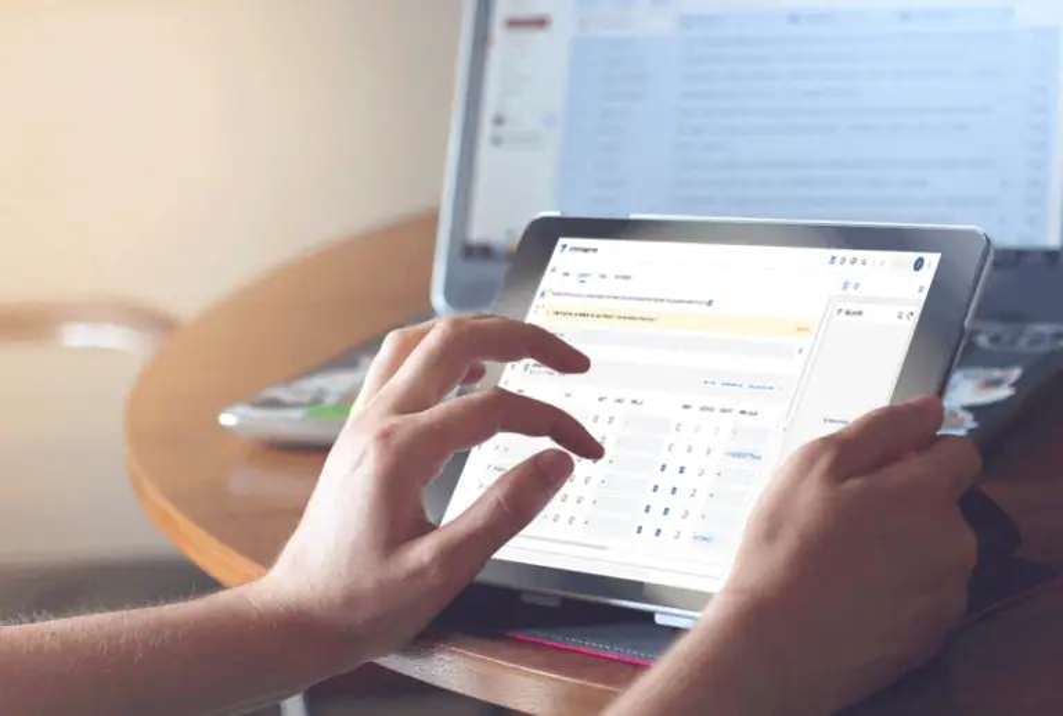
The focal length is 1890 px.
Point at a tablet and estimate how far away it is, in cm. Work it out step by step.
Location: (707, 378)
Endpoints: (446, 520), (973, 229)
Apparent size = √((973 − 446)² + (520 − 229)²) = 602 px
True size ≈ 27.0 cm
Depth = focal length × true size / apparent size = 1890 × 27.0 / 602 = 84.8 cm
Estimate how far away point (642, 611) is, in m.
0.814
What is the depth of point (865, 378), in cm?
81.9
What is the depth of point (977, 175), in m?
1.078
